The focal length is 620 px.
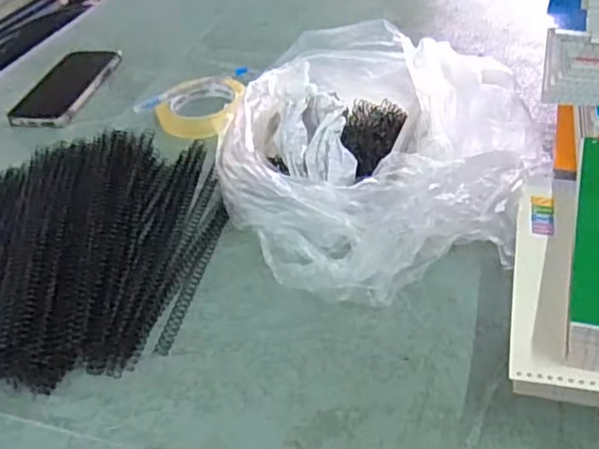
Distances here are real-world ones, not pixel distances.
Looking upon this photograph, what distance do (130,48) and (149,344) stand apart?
0.57 meters

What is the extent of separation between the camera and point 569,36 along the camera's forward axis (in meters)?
0.47

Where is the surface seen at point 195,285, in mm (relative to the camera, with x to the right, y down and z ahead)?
(-90, 54, 565)

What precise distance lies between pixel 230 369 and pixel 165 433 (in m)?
0.06

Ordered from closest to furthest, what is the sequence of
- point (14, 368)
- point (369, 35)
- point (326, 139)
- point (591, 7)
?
point (591, 7) → point (14, 368) → point (326, 139) → point (369, 35)

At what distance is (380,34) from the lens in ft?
2.25

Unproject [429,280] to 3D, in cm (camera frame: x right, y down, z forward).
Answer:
(11.3, 4.9, 53.1)

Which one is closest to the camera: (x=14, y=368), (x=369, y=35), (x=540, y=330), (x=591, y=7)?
(x=540, y=330)

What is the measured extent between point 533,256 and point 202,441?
0.905ft

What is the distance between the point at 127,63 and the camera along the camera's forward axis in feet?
2.99

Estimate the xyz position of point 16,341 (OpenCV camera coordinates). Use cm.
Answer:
(-21.6, 9.0, 51.4)

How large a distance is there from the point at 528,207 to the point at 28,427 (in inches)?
16.45

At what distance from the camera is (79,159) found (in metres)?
0.68

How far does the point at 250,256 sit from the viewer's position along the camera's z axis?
23.03 inches

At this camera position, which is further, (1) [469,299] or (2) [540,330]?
(1) [469,299]

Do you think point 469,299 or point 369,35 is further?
point 369,35

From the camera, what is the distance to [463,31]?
0.88 meters

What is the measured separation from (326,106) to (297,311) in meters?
0.21

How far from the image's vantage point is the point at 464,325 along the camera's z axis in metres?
0.49

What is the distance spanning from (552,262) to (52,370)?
1.281 feet

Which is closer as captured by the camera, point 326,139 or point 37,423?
point 37,423

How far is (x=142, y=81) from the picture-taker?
2.895ft

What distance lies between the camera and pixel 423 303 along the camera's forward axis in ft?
1.68
